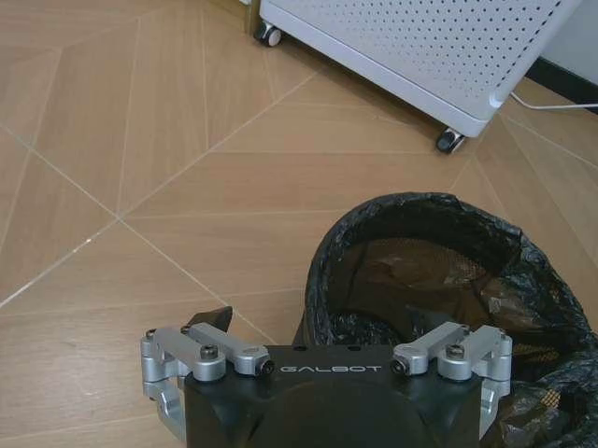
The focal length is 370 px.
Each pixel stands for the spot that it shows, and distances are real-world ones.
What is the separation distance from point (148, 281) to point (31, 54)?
21.83 inches

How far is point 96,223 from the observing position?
53.2 centimetres

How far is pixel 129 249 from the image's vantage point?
20.39 inches

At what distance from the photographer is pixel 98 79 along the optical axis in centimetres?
70.1

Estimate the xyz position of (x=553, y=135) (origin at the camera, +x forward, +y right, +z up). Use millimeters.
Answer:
(881, 611, 228)

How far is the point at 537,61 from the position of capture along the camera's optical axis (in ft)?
3.212

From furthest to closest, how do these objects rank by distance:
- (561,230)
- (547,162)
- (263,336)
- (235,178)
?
(547,162), (561,230), (235,178), (263,336)

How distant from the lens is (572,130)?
90.8 centimetres

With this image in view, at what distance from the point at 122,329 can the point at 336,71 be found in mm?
710

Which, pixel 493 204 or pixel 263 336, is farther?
pixel 493 204

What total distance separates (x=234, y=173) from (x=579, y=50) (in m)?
0.927

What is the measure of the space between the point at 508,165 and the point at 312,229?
0.486m

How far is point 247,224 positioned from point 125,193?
193 millimetres

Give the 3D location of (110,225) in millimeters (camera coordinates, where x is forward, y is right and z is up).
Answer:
(534, -276, 7)

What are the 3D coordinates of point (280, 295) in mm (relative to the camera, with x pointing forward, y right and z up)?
(525, -28, -93)

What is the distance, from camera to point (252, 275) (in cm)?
53.3

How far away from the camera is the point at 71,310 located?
458mm

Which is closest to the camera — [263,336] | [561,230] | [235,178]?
[263,336]

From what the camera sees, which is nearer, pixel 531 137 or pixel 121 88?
pixel 121 88

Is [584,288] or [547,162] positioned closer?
[584,288]

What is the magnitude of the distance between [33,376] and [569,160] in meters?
1.062

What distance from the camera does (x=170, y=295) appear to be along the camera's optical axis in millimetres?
493

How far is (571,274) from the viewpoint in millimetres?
652
